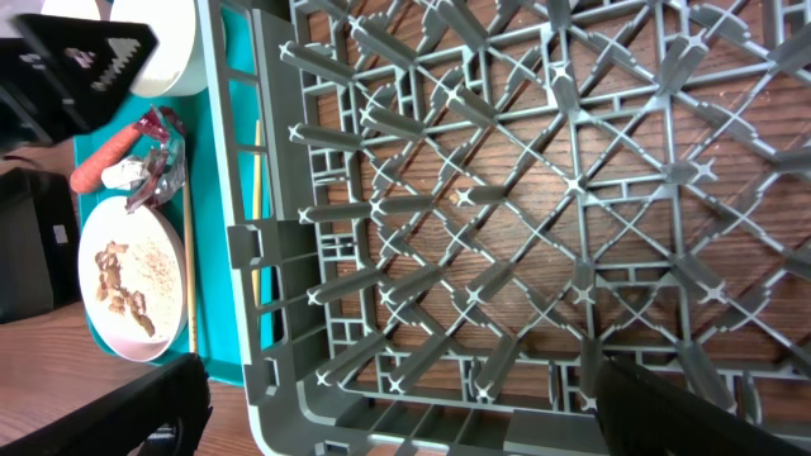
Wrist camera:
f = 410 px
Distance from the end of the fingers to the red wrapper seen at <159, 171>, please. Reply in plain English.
That's about 15.9 in.

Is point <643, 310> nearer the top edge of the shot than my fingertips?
Yes.

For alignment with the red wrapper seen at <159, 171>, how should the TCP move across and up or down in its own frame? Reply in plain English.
Go 9.6 in to the left and 1.9 in down.

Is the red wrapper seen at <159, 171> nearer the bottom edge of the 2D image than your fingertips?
No.

